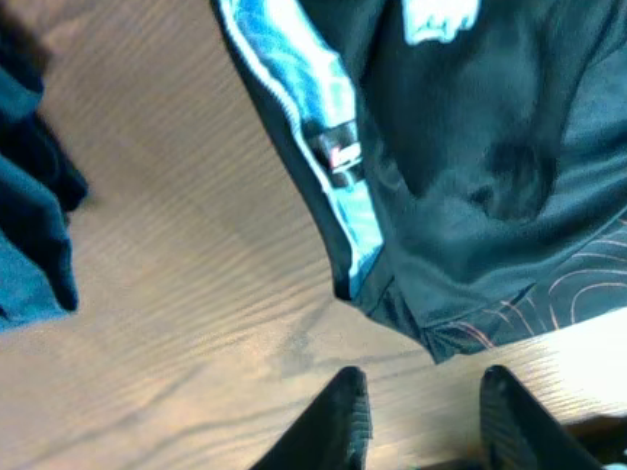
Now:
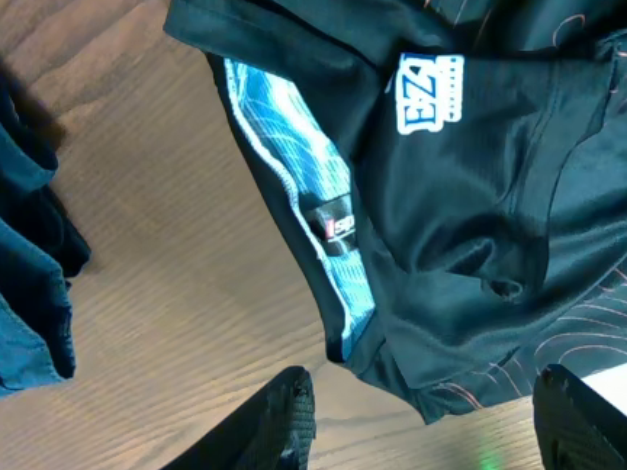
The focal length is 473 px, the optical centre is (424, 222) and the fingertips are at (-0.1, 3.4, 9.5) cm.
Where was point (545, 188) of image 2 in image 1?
[561, 104]
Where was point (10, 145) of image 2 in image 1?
out of view
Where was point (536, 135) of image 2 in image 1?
[556, 48]
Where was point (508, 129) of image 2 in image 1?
[525, 37]
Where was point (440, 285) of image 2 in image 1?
[451, 218]
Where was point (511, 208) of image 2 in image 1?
[526, 130]
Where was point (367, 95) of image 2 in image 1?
[373, 1]
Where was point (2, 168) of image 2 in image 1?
out of view
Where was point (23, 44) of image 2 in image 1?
out of view
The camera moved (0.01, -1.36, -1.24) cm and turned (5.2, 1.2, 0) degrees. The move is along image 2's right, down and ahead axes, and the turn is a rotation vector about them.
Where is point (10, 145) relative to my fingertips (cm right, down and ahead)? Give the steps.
In image 1: out of view, so can't triangulate
Depth ≈ 20.6 cm
Right of the camera ≈ -18.3 cm
Down from the camera ≈ -3.4 cm
Offset = (right, down, depth) − fingertips = (-18.3, -3.4, 20.6) − (-0.1, 3.4, 9.5) = (-18.2, -6.8, 11.1) cm
Between the fingers? no
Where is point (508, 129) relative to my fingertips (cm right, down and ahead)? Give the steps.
In image 1: (525, 37)
Lens distortion: small
Without the rotation = (525, 37) rotated by (-5.2, -1.2, 0) degrees = (512, 86)
Parallax in y = 86 − 129 = -43 px
Pixels from centre = 86 − 222 = -136 px
Depth = (focal length × move down − pixels from centre × move ahead) ÷ parallax = (473 × (-1.36) − (-136) × (-1.24)) ÷ (-43) = (-643.28 − 168.64) ÷ (-43) = -811.92 ÷ (-43) = 18.9 cm
Right of the camera = (x − centre x) × depth ÷ focal length = (508 − 424) × 18.9 ÷ 473 = 3.4 cm
Down from the camera = (y − centre y) × depth ÷ focal length = (129 − 222) × 18.9 ÷ 473 = -3.7 cm
Offset = (right, down, depth) − fingertips = (3.4, -3.7, 18.9) − (-0.1, 3.4, 9.5) = (3.5, -7.1, 9.4) cm
Between the fingers? no
